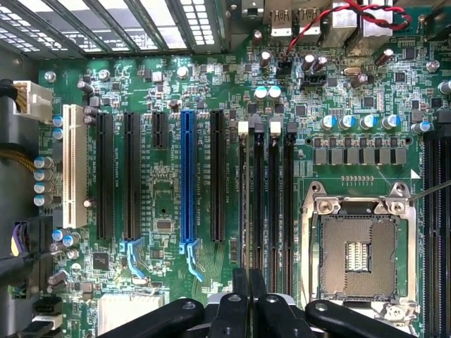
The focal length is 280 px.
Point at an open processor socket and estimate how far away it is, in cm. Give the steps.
Location: (356, 254)
Opposite edges: (301, 257), (416, 256)
Size in pixels = sqrt((416 - 301)^2 + (257 - 256)^2) = 115 px
Physical size: about 7.7 cm
Distance = focal length * physical size / size in pixels = 280 * 7.7 / 115 = 18.7 cm
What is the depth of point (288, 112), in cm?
19.3
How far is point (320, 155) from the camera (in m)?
0.19
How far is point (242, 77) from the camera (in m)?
0.20
